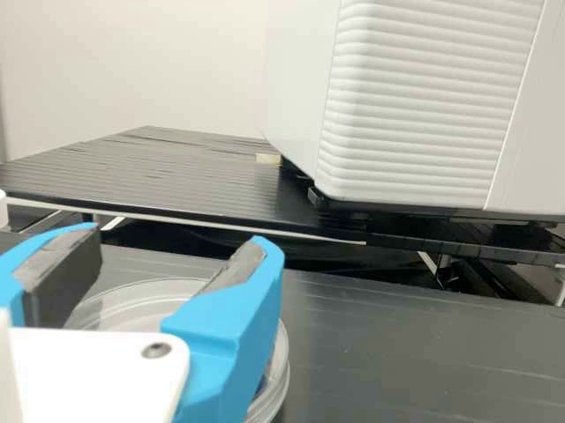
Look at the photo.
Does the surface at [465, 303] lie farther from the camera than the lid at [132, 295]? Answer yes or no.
Yes.
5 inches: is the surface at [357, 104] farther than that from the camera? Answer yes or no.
Yes.
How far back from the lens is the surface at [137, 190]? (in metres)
About 0.392 metres.
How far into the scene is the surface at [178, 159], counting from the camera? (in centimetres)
About 54.9 centimetres.
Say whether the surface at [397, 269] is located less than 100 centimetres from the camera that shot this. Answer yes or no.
Yes.
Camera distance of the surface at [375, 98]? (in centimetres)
About 26.5 centimetres.
